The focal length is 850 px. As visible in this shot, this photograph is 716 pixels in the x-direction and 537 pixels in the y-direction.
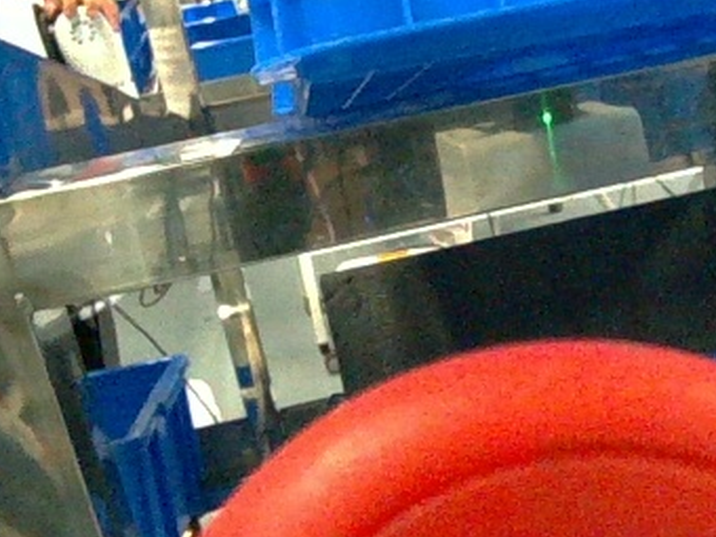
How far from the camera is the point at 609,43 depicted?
0.937 feet

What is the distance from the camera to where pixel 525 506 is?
9.6cm

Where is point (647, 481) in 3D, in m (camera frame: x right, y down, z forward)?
(0.030, 0.022, 0.087)

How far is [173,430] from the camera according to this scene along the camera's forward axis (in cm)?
90.6

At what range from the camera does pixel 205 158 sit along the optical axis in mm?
255

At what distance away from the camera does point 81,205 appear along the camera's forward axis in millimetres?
257

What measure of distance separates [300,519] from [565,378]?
0.125ft

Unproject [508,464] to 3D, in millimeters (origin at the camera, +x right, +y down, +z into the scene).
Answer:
(17, 22, 97)

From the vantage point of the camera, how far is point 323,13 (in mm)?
268

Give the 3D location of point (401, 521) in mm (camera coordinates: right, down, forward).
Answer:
(5, 28, 96)

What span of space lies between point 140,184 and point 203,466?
83.0cm

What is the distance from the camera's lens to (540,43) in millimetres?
273

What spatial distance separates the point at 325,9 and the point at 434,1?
0.035m

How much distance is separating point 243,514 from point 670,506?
43 millimetres

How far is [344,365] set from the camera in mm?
612

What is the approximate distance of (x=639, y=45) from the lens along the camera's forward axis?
0.292m

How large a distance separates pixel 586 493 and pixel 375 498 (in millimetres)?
24

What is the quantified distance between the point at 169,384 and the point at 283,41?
0.710 metres
